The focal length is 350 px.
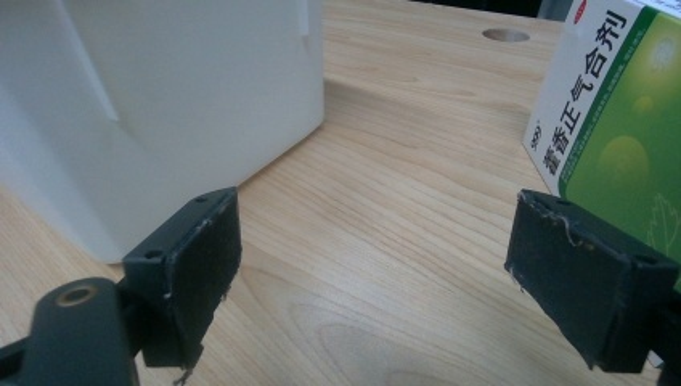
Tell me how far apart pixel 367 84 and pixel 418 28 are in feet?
0.559

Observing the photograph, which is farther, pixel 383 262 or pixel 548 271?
pixel 383 262

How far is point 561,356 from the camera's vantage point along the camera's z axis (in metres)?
0.123

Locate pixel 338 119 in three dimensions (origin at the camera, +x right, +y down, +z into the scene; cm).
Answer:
(-0.1, -5.2, 25.2)

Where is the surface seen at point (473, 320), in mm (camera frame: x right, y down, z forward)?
(51, 49, 133)

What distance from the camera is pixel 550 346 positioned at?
0.411ft

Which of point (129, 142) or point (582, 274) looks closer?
point (582, 274)

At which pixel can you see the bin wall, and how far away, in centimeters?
(185, 89), 13.8 centimeters

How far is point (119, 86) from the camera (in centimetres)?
11.6

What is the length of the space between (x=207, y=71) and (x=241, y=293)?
0.093m

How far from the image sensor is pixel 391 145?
226 mm

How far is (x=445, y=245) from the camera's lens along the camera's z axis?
0.531 ft

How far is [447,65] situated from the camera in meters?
0.326

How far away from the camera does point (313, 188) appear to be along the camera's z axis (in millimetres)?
194

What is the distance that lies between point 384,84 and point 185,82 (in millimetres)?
194

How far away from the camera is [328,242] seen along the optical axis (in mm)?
165

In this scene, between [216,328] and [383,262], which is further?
[383,262]

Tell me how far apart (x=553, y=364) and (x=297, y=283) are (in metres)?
0.098

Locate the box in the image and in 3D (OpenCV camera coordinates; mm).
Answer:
(617,121), at (110, -28, 137)
